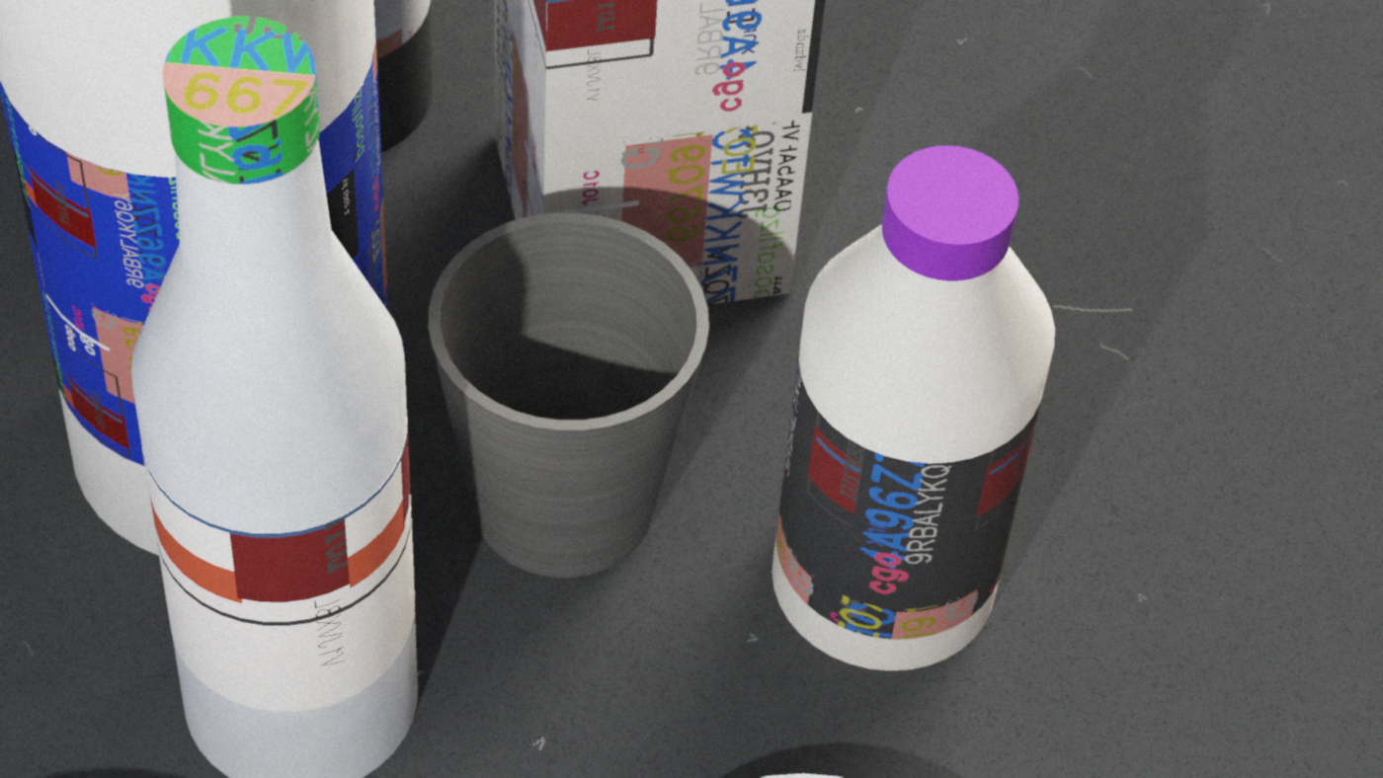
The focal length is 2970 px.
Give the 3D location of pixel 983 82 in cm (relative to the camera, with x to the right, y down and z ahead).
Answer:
(9.0, -9.4, 91.5)

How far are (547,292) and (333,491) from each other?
143 mm

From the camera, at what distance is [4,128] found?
88.3 centimetres

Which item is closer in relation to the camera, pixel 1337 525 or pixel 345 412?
pixel 345 412

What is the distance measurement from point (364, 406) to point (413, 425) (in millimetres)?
178

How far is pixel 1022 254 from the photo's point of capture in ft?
2.863

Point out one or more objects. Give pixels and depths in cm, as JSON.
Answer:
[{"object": "bottle", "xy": [274, 431], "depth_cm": 63.6}]

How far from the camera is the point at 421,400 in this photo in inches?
32.61

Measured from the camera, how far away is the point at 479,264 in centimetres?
76.3

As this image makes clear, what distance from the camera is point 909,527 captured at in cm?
73.0

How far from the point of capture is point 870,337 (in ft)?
2.278

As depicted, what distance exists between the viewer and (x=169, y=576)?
0.698 meters

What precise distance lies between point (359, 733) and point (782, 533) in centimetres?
12.2

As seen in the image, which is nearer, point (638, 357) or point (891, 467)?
point (891, 467)

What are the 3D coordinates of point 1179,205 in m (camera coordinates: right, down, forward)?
(0.146, -0.055, 0.888)

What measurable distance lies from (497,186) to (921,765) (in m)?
0.226

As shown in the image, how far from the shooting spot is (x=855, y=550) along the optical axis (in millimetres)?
743
